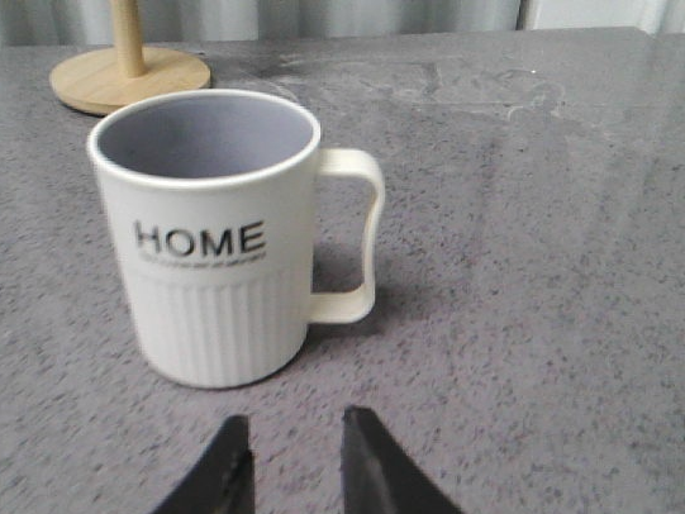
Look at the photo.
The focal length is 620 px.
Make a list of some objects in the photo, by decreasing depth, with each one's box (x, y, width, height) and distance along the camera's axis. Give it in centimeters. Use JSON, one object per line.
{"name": "wooden stand", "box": [49, 0, 161, 115], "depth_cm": 49.7}
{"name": "white mug", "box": [87, 90, 298, 297], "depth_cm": 19.7}

